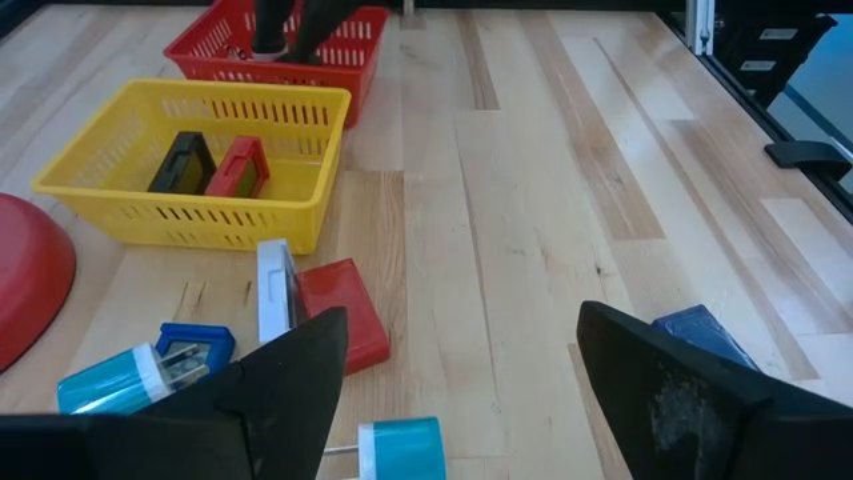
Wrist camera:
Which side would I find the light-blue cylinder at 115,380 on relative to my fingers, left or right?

It's left for the light-blue cylinder at 115,380.

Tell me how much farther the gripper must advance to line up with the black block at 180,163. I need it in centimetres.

That'd be 17.5 cm.

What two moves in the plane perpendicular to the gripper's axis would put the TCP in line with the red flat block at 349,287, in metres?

The in-plane displacement from the gripper axis to the red flat block at 349,287 amounts to 0.055 m left and 0.049 m down.

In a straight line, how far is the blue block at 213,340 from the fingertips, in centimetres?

Approximately 16.4 cm.

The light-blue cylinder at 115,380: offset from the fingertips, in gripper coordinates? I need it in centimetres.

Go 13.8 cm left, 5.6 cm down and 4.7 cm forward.

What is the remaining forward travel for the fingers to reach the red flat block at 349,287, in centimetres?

Estimated 12.0 cm.

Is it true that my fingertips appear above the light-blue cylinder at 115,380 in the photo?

Yes.

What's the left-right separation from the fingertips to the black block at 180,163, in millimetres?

It comes to 168 mm left.

